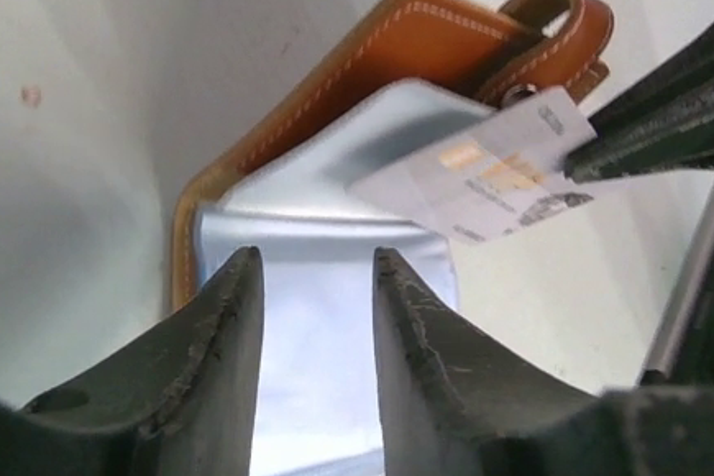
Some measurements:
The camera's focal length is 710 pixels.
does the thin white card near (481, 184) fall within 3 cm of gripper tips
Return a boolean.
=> false
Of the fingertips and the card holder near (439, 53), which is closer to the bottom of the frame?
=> the fingertips
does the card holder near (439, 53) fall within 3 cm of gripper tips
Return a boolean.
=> false
